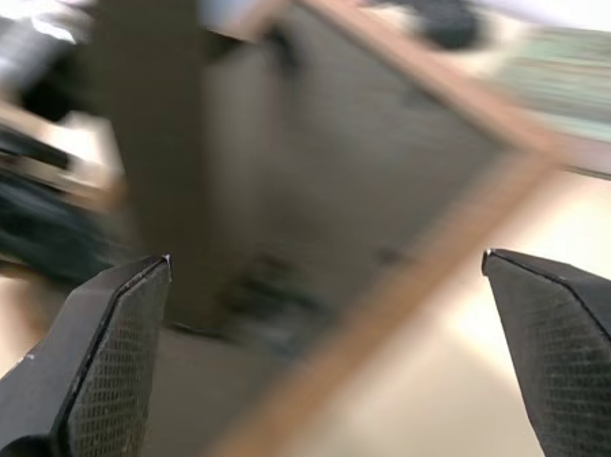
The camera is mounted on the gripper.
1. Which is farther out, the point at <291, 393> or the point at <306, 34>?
point at <306, 34>
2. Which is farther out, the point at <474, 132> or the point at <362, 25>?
point at <362, 25>
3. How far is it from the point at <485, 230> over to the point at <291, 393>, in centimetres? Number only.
8
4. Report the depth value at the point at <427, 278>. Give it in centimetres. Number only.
17
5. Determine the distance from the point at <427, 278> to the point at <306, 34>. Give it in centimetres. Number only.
13
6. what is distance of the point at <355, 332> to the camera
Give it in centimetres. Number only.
17
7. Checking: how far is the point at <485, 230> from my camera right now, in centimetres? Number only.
17
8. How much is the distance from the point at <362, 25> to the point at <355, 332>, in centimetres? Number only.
13
